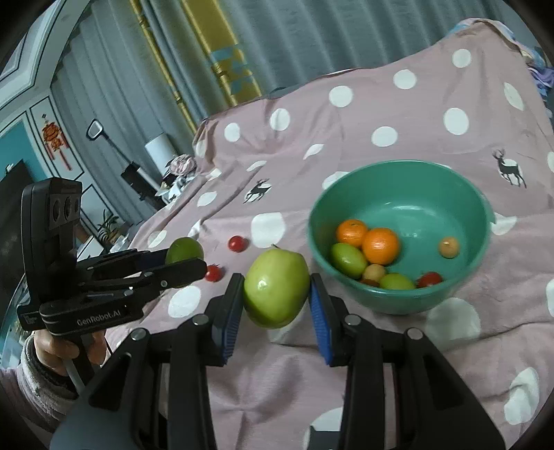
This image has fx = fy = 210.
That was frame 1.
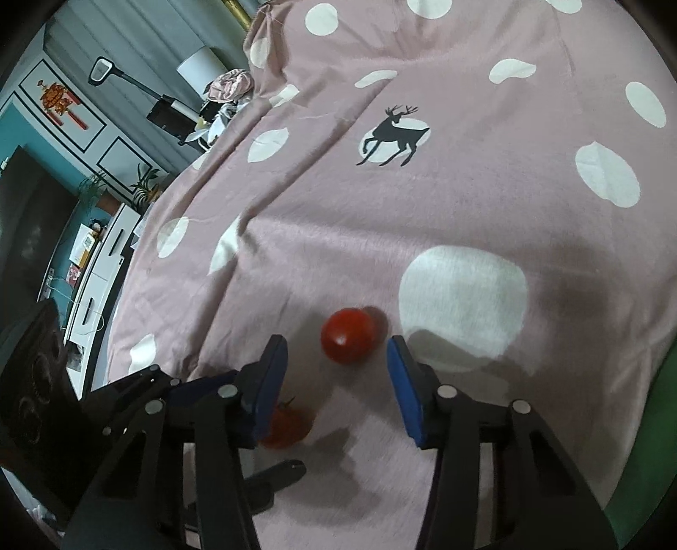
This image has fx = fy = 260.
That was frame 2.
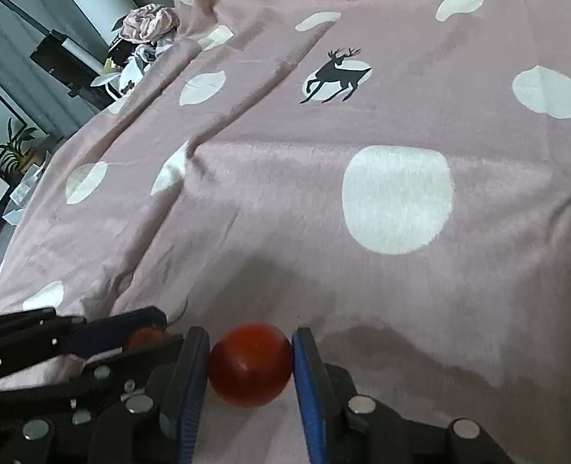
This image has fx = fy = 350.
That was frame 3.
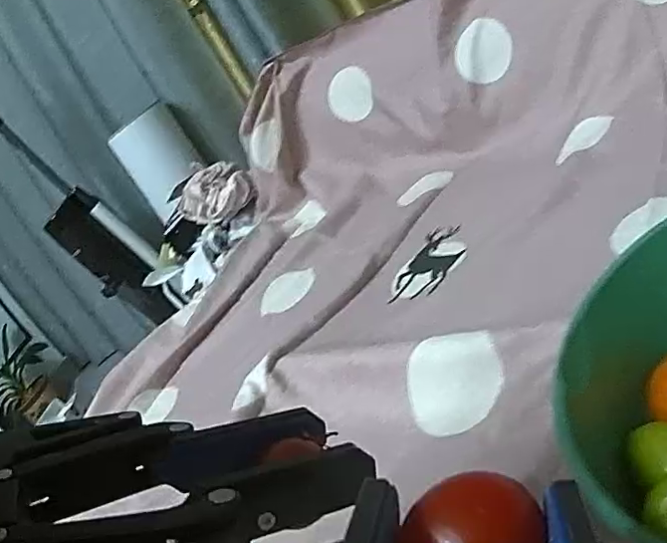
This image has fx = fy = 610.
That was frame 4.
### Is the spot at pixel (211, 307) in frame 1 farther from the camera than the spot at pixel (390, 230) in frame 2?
no

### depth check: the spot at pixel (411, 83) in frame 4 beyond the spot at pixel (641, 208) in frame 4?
yes

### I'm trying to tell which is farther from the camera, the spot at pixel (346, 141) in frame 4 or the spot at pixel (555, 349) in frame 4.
spot at pixel (346, 141) in frame 4

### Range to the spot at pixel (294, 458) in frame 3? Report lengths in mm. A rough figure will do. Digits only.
139

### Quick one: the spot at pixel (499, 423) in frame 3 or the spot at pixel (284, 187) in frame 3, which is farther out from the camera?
spot at pixel (284, 187) in frame 3

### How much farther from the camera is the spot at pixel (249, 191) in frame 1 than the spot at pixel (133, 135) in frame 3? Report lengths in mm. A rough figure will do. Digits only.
122

